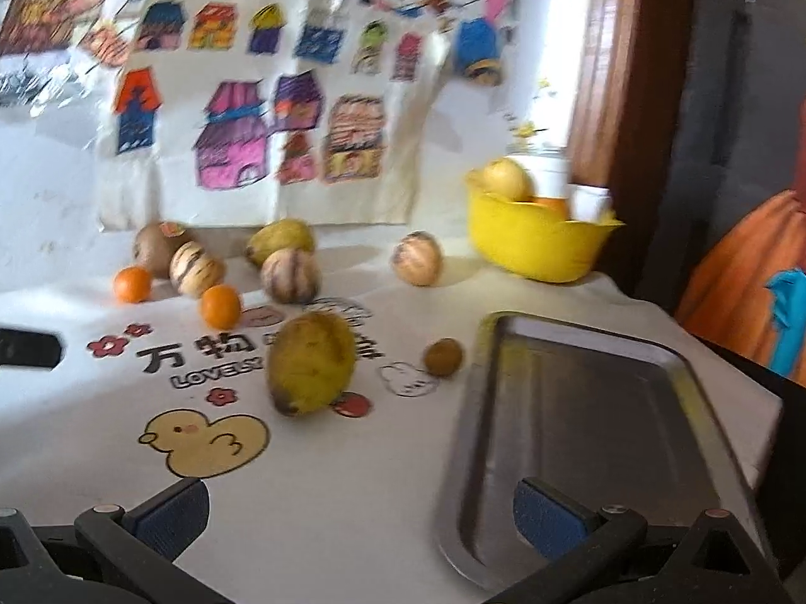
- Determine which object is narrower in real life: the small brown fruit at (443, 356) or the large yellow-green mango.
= small brown fruit
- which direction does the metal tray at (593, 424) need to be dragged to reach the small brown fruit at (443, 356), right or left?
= left
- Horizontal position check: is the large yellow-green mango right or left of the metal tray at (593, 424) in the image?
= left
